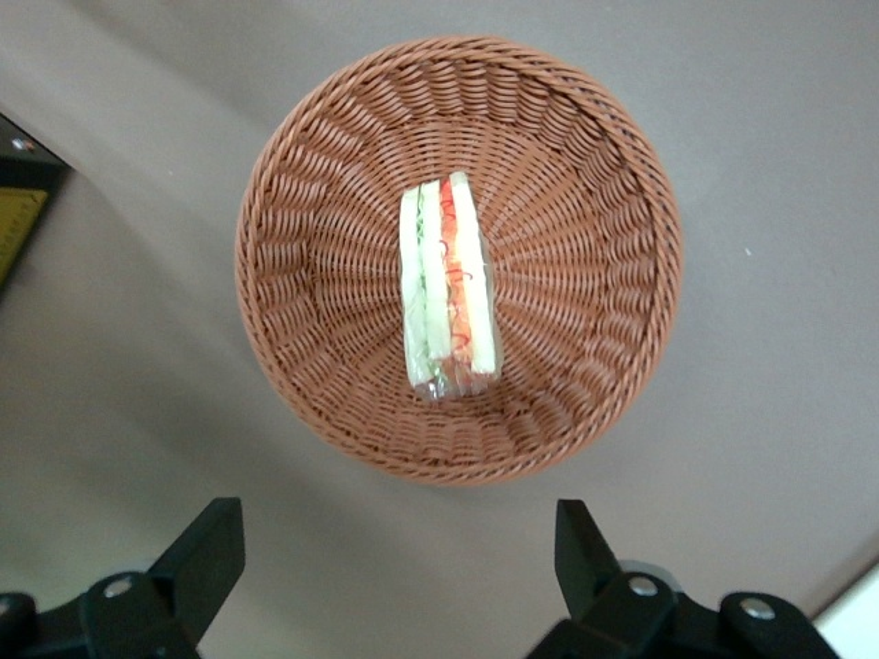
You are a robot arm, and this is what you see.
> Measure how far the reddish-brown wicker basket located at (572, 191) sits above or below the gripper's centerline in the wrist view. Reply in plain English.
You need 117 millimetres up.
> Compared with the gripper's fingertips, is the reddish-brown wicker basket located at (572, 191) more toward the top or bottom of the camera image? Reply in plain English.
The reddish-brown wicker basket located at (572, 191) is nearer the top of the camera image than the gripper's fingertips.
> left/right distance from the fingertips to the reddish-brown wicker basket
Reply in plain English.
My estimate is 103 millimetres right.
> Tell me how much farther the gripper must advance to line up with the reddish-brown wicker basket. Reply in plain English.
Still 228 millimetres.
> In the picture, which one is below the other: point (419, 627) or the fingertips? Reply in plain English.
Point (419, 627) appears below the fingertips in the picture.
